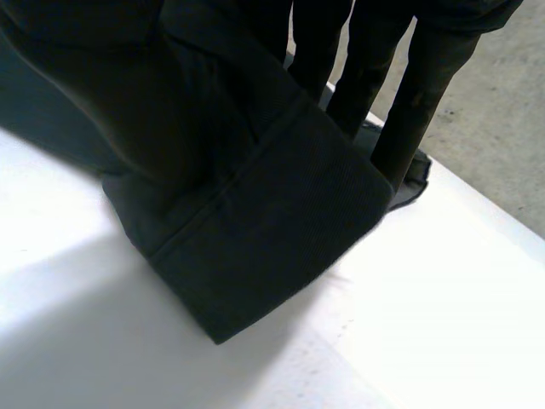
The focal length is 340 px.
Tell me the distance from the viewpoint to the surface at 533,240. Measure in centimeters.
Roughly 49.5 centimeters.
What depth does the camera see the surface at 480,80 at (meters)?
0.542 meters or so.
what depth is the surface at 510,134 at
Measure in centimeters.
Depth: 54.0 centimeters.
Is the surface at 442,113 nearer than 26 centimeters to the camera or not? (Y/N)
N.
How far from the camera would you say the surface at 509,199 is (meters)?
0.565 meters, roughly.
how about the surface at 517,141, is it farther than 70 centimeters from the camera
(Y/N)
N.
